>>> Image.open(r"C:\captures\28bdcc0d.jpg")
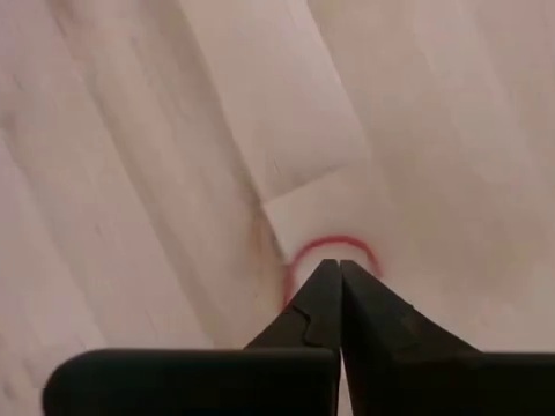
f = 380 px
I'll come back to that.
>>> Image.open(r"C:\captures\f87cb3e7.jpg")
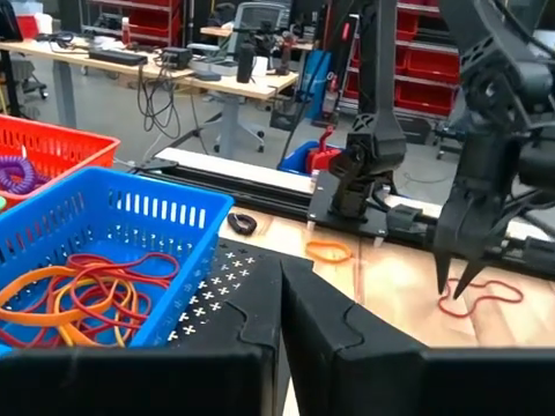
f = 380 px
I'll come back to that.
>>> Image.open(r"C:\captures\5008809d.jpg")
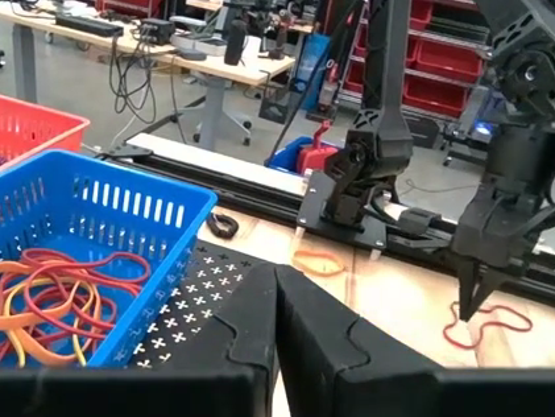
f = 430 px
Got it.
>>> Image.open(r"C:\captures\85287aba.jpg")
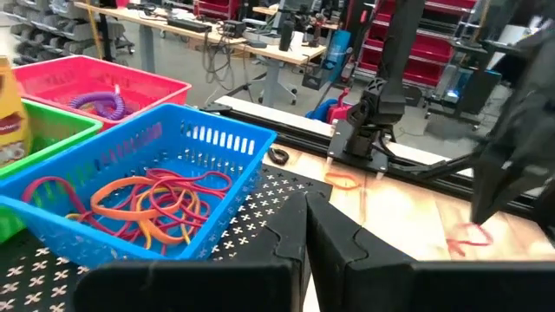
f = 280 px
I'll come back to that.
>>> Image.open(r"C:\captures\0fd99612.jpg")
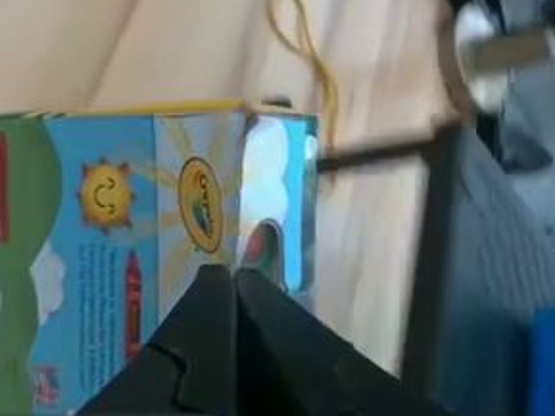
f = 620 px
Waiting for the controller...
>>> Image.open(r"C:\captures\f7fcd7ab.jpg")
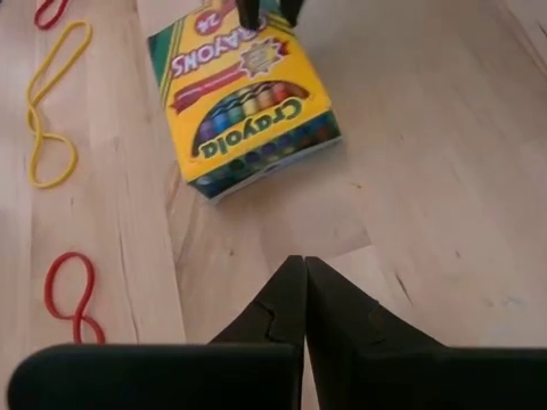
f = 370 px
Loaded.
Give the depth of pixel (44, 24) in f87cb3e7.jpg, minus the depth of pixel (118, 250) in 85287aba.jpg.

199.9 cm.

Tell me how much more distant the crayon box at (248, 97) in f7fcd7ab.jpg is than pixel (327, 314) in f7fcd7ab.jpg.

Approximately 9.3 cm.

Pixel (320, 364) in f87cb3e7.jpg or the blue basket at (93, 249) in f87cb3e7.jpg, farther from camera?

The blue basket at (93, 249) in f87cb3e7.jpg.

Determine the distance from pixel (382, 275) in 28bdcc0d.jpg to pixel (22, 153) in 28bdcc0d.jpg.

Approximately 15.7 cm.

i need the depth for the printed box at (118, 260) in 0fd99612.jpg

Approximately 12.8 cm.

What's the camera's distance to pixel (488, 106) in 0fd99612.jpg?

Approximately 61.2 cm.

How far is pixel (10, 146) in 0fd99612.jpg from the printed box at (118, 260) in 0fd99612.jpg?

Approximately 3.9 cm.

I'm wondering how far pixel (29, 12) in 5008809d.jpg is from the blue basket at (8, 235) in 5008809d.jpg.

Approximately 222.7 cm.

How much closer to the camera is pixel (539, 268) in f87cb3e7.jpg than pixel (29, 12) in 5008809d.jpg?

136.4 cm.

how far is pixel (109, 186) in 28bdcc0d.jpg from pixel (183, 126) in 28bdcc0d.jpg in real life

Approximately 4.1 cm.

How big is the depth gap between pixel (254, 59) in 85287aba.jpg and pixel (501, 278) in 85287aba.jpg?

Approximately 347.4 cm.

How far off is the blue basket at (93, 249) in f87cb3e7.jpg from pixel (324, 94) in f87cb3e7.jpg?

Approximately 363.2 cm.

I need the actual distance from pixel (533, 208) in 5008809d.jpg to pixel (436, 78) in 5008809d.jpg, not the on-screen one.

Approximately 382.7 cm.

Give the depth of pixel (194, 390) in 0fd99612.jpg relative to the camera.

Approximately 6.4 cm.

